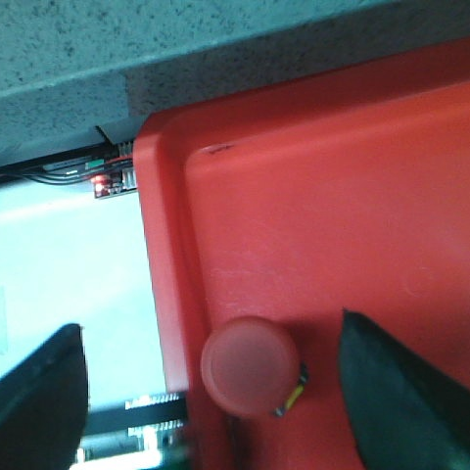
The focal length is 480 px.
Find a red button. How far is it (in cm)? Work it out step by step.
Pixel: (249, 365)
Edge pixels: (254, 317), (254, 417)
Size in the image = 417 - 317 = 100 px
Physical size ≈ 3.6 cm
Distance from the camera = focal length * physical size / size in the image = 480 * 3.6 / 100 = 17.3 cm
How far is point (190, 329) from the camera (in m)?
0.242
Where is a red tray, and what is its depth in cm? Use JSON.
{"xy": [387, 196], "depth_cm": 27.1}
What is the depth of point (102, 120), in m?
0.248
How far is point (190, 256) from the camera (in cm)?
26.7
